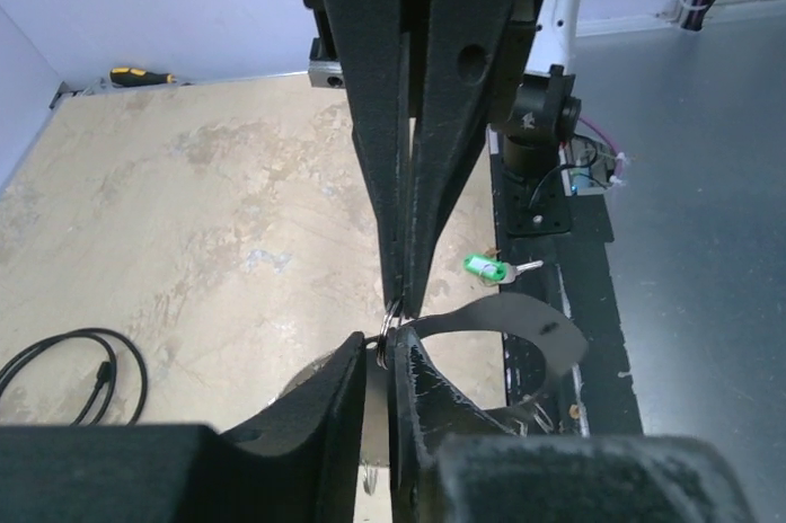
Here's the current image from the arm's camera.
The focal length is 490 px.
the silver key at <517, 269> separation from fingertips:
38.6 cm.
the green tag at <480, 264> depth along approach from the jaw tips:
26.3 cm.
required lateral move for the green tag at <480, 264>:
Right.
